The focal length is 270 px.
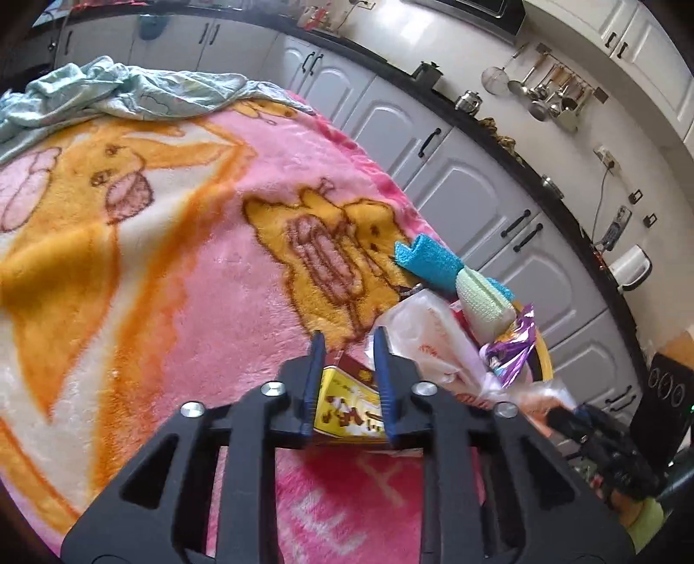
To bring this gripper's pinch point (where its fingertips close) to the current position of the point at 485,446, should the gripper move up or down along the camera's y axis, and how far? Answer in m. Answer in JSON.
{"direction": "down", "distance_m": 0.017}

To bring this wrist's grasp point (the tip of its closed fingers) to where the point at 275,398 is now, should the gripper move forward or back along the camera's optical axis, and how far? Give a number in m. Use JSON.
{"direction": "back", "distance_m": 0.056}

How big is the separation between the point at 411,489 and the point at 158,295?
21.7 cm

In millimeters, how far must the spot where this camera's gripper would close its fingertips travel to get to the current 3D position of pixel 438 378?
71

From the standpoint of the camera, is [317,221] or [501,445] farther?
[317,221]

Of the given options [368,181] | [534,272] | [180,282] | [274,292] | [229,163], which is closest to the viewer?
[180,282]

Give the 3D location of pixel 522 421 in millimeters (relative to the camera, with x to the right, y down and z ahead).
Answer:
(53, 44, 59)

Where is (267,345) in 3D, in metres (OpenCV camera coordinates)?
(-0.052, 0.045, 0.164)

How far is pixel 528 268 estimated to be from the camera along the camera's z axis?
2.360 ft

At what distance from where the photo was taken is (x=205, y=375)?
0.431ft

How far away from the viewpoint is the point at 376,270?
26.9cm

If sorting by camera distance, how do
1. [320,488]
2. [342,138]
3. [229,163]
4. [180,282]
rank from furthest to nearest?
1. [342,138]
2. [229,163]
3. [180,282]
4. [320,488]

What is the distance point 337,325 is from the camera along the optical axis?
0.203 m

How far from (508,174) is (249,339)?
0.844m

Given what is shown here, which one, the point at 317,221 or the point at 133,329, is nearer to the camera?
the point at 133,329

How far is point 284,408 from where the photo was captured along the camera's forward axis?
2.92 inches

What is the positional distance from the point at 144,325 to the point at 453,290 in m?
0.287

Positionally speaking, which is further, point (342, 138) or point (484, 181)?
point (484, 181)

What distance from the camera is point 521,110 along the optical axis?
0.933 metres

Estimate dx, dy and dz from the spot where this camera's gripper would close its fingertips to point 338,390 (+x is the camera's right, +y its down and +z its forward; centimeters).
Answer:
(-0.4, 2.5, 0.1)

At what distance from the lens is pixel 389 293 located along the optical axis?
0.258m

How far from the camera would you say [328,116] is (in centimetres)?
105.8

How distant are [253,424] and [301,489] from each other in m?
0.096

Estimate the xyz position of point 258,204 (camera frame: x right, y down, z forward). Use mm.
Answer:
(-84, -68, 238)

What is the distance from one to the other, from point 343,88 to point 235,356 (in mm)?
1187

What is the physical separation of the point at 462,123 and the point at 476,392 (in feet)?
2.776

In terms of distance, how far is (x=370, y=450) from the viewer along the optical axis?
14.7cm
